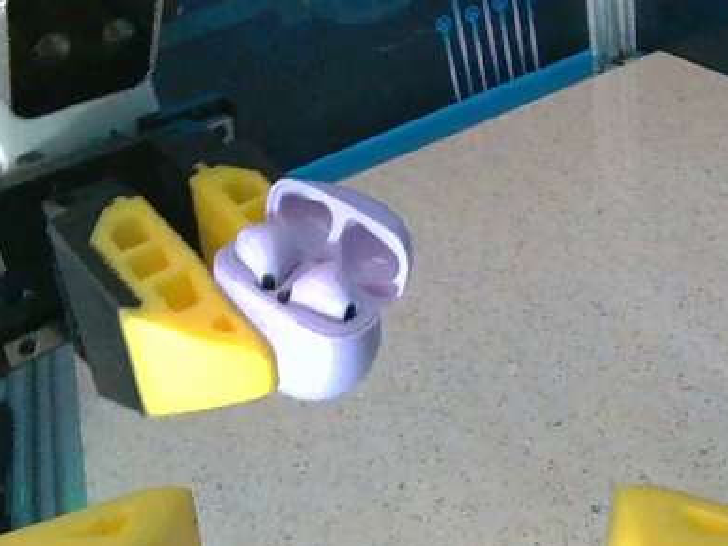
Q: Give the depth of the spot at (399, 437) relative to the camera.
Options: 48.6 centimetres | 71.9 centimetres
A: 48.6 centimetres
Q: What's the distance to the spot at (27, 513) from the camera position?
Options: 8.6 centimetres | 51.5 centimetres | 28.4 centimetres | 15.6 centimetres
A: 51.5 centimetres
Q: Measured from the camera, is the spot at (640, 309) farther than the spot at (698, 509)?
Options: Yes | No
A: Yes
Q: From where this photo was taken, how far away is the spot at (644, 388)?
Options: 83.9 centimetres | 46.7 centimetres | 26.1 centimetres
A: 46.7 centimetres
Q: From the camera, how far is the spot at (226, 501)?
Options: 48.0 centimetres | 96.6 centimetres
A: 48.0 centimetres
